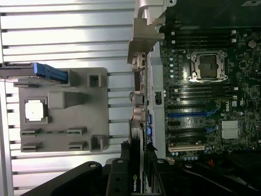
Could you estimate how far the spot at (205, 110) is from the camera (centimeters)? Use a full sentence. From where the picture was taken, the spot at (205, 110) is about 39.7 centimeters away.
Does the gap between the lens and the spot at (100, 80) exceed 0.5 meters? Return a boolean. false
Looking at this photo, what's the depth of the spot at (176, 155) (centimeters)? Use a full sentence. The distance between the lens and the spot at (176, 155) is 39.2 centimeters.
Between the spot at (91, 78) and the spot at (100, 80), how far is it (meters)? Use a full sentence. In the real scene, the spot at (100, 80) and the spot at (91, 78) are separated by 0.024 meters, point to point.
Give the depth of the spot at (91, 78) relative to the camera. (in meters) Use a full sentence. The distance from the camera to the spot at (91, 78) is 0.369 meters.
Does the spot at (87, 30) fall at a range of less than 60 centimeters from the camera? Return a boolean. true
